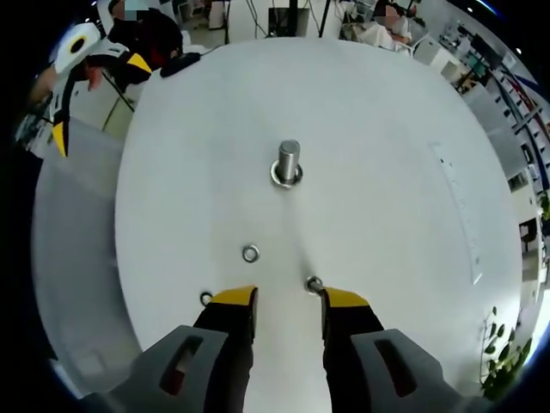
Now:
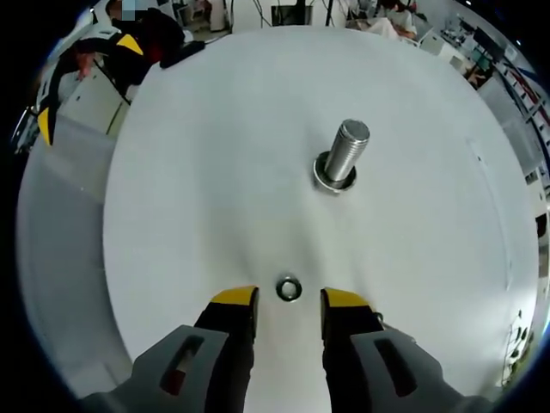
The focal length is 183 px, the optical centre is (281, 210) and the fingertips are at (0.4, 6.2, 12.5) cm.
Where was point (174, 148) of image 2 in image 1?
[173, 153]
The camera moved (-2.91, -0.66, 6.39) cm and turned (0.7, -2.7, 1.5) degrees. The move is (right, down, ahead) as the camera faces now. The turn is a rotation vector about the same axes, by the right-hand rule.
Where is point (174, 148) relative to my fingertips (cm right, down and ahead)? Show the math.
Same point in image 1: (173, 153)
Lens distortion: too large to triangulate
Depth ≈ 16.8 cm
Right of the camera ≈ -11.8 cm
Down from the camera ≈ -6.8 cm
From the fingertips = (right, down, depth) - fingertips = (-11.8, -6.8, 16.8) - (0.4, 6.2, 12.5) = (-12.2, -13.0, 4.3) cm
Is that point where the fingertips would close? no
